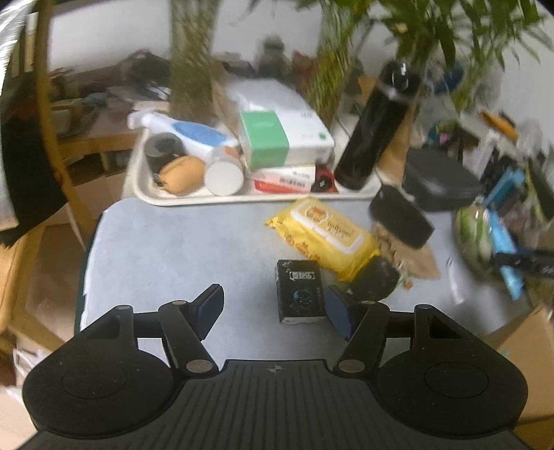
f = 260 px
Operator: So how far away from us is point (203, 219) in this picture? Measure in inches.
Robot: 13.3 in
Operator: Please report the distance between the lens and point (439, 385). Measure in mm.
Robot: 45 mm
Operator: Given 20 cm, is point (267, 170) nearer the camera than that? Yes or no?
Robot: No
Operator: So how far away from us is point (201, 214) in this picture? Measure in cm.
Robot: 34.2 cm
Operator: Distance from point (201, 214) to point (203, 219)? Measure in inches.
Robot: 0.3 in
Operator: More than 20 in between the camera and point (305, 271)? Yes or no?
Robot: No
